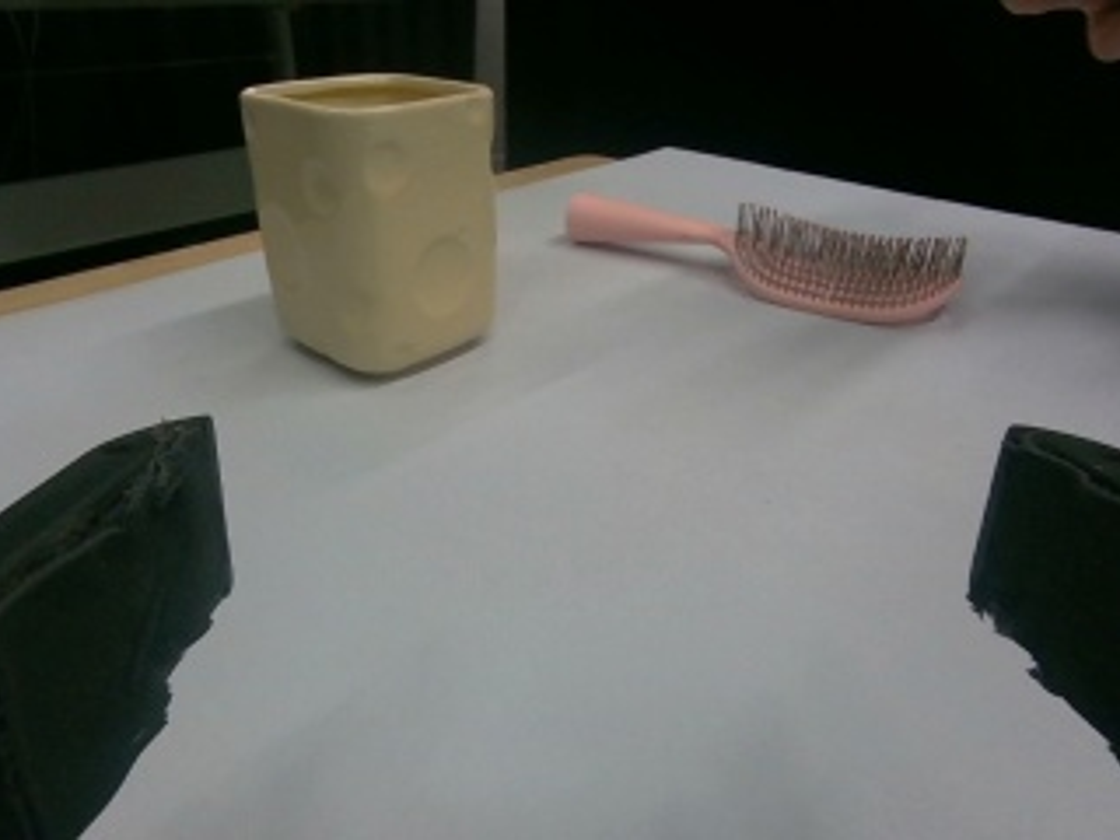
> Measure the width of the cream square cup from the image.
0.098 metres
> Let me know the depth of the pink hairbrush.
0.419 metres
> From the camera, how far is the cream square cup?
0.282 metres
